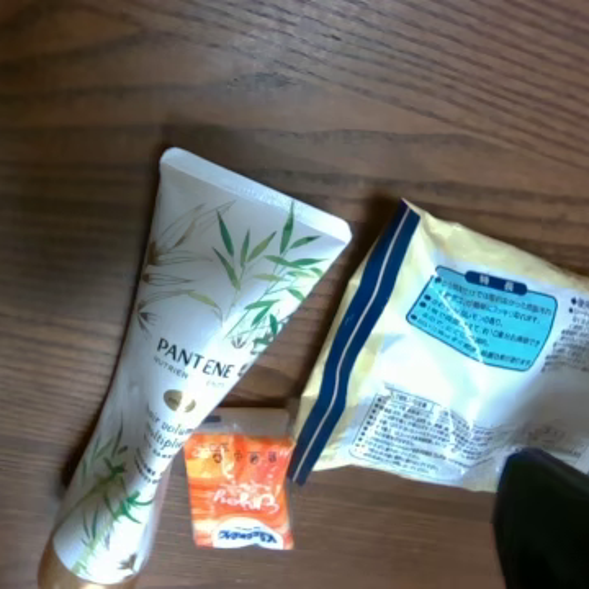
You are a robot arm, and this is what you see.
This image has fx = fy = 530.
Horizontal direction for moving the white Pantene tube to the snack bag at [494, 354]? (left/right)
right
Which way in the image, up or down, should the robot move the small orange packet to put it at the snack bag at [494, 354]?
up
Measured from the camera's view, what's the offset of the small orange packet at [239, 444] from the white Pantene tube at [244, 246] in left/right, up/down and forward/back? Give it in mm.
left 1 mm, then down 86 mm, then forward 46 mm
Would the gripper, opening to 20 mm, be wide enough for the small orange packet? Write 1 for yes and 0 for no.
0
